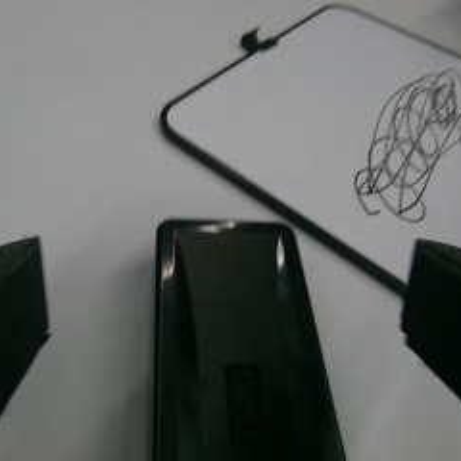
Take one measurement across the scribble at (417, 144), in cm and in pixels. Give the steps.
Physical span ~ 3.8 cm
Endpoints: (377, 123), (441, 158)
Span in pixels = sqrt((441 - 377)**2 + (158 - 123)**2) = 73 px
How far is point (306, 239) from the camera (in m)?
0.181
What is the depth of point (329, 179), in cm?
20.3
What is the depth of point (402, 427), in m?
0.139
